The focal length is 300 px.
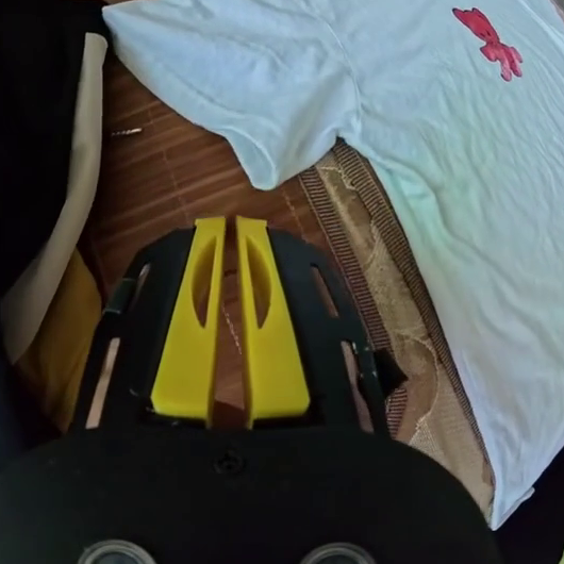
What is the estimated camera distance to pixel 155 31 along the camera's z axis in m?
0.17

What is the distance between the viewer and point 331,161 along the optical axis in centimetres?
22.1

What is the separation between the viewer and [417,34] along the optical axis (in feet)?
0.79

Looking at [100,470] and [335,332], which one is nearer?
[100,470]

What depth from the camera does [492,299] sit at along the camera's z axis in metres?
0.24

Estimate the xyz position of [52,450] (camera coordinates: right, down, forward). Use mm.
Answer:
(-43, 37, 44)

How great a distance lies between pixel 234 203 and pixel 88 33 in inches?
7.31

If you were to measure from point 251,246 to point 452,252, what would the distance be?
0.653 feet

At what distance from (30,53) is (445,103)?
37.3 centimetres

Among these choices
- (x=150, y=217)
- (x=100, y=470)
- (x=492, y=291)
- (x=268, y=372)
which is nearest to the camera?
(x=100, y=470)

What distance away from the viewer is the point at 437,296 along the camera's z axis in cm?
22.7

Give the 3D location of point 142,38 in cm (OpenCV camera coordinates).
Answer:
(-10.9, -19.6, 17.2)

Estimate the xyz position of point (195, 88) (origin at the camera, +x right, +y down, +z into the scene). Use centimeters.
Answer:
(-6.4, -14.8, 19.3)

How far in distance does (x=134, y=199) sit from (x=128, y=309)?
15.1cm

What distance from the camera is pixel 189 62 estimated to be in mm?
187

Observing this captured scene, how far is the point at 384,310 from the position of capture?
0.23m

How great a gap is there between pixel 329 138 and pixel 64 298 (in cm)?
22.0

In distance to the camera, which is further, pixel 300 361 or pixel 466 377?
pixel 466 377

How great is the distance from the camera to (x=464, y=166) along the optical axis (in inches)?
9.59

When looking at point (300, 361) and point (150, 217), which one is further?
point (150, 217)

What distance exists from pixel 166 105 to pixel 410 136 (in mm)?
209

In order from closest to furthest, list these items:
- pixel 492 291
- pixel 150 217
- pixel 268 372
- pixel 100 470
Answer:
pixel 100 470 → pixel 268 372 → pixel 150 217 → pixel 492 291

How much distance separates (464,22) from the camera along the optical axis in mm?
261
